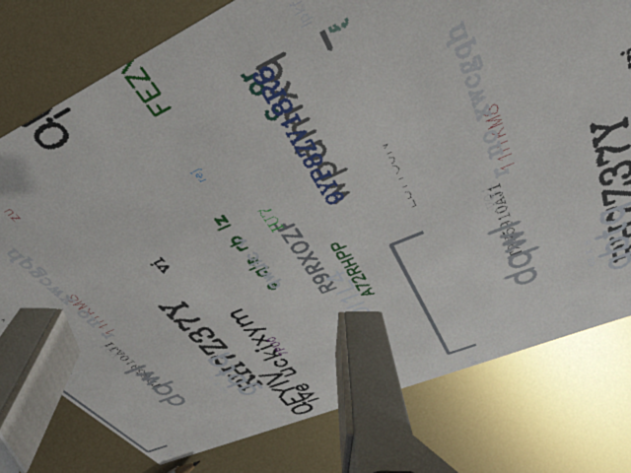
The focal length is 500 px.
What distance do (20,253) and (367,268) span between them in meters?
0.148

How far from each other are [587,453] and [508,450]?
2.11 inches

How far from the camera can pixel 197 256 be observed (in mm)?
211

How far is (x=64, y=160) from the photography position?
0.181 m

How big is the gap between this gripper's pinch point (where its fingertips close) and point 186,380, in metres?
0.168

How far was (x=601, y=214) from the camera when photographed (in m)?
0.207

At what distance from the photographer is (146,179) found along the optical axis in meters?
0.187

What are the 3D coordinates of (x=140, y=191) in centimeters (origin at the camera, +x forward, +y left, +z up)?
(19.0, 6.7, 1.7)

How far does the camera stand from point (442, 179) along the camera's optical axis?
19.3 centimetres

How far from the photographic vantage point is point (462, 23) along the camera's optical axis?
15.8 centimetres

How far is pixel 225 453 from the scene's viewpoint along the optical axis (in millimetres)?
310

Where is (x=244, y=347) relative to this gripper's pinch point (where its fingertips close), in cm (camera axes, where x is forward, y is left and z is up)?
(13.7, 1.1, -3.4)

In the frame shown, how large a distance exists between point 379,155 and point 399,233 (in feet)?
0.126

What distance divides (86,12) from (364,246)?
0.432 ft

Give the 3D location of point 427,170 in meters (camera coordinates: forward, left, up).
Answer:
(0.190, -0.043, 0.025)

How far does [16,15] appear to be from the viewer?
150 millimetres

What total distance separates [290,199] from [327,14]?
0.070 metres

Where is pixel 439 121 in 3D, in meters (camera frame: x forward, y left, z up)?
(0.178, -0.044, 0.041)

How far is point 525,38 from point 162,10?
4.54 inches

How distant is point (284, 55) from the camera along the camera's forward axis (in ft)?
0.529
